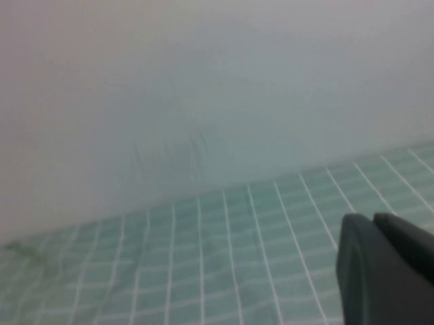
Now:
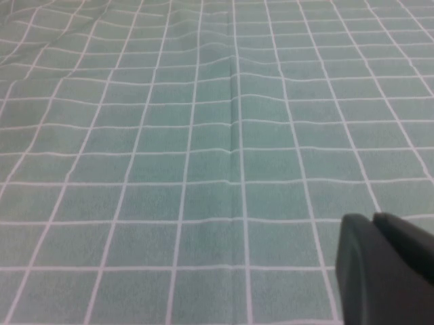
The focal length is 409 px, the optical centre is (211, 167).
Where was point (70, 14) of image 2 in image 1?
[112, 263]
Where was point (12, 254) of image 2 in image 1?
out of view
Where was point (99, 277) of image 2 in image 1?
out of view
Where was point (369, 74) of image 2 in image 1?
hidden
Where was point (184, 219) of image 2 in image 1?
out of view
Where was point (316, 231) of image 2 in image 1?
out of view
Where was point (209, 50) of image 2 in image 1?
[247, 290]
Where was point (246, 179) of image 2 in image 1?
out of view
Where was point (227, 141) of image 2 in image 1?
out of view
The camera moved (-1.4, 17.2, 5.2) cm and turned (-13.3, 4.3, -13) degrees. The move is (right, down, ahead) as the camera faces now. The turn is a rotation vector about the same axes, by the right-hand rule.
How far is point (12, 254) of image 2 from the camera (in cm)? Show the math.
In image 1: out of view, so can't triangulate
Depth ~ 27.1 cm
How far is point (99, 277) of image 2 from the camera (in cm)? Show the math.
In image 1: out of view, so can't triangulate
Depth ~ 25.5 cm
